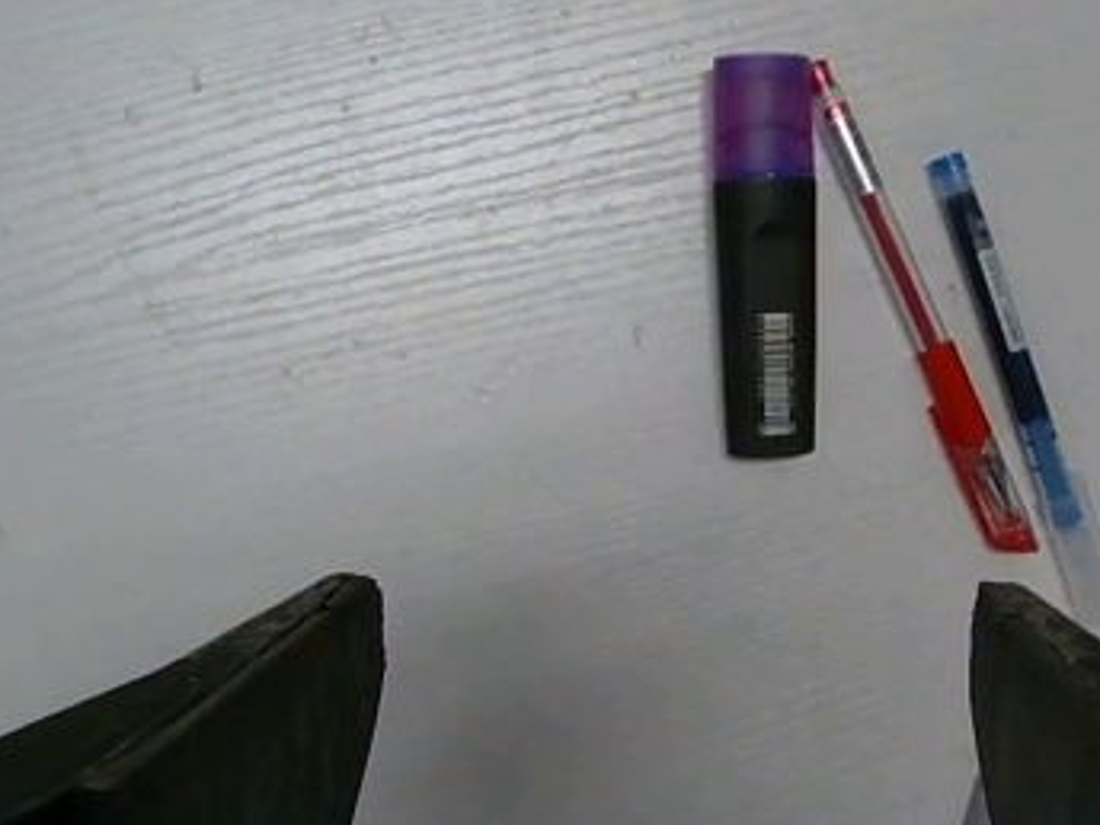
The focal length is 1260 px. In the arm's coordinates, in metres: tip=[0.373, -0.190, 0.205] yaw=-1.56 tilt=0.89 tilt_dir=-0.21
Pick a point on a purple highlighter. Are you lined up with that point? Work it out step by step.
Purple highlighter: at (762, 142)
Going straight down, the gripper lands at: (519, 511)
Error right in the picture ~ 0.060 m
Error up in the picture ~ 0.095 m
Picture right, in the arm's axes = (cos(yaw), sin(yaw)) = (cos(-1.56), sin(-1.56)) = (0.011, -1.000)
Picture up, in the arm's axes = (-sin(yaw), cos(yaw)) = (1.000, 0.011)
Move = error right * picture right + error up * picture up = 0.060 * (0.011, -1.000) + 0.095 * (1.000, 0.011) = (0.096, -0.059) m
Target = tip + move = (0.373, -0.190) + (0.096, -0.059) = (0.469, -0.249) m
Length of the move = sqrt(0.096**2 + (-0.059)**2) = 0.113 m
Lined up (within 0.02 m)? 0.113 >= 0.02, so no
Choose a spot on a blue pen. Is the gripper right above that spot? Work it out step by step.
Blue pen: at (1069, 516)
Going straight down, the gripper lands at: (519, 511)
Error right in the picture ~ 0.156 m
Error up in the picture ~ -0.004 m
Picture right, in the arm's axes = (cos(yaw), sin(yaw)) = (cos(-1.56), sin(-1.56)) = (0.011, -1.000)
Picture up, in the arm's axes = (-sin(yaw), cos(yaw)) = (1.000, 0.011)
Move = error right * picture right + error up * picture up = 0.156 * (0.011, -1.000) + (-0.004) * (1.000, 0.011) = (-0.002, -0.156) m
Target = tip + move = (0.373, -0.190) + (-0.002, -0.156) = (0.371, -0.346) m
Length of the move = sqrt((-0.002)**2 + (-0.156)**2) = 0.156 m
Lined up (within 0.02 m)? 0.156 >= 0.02, so no
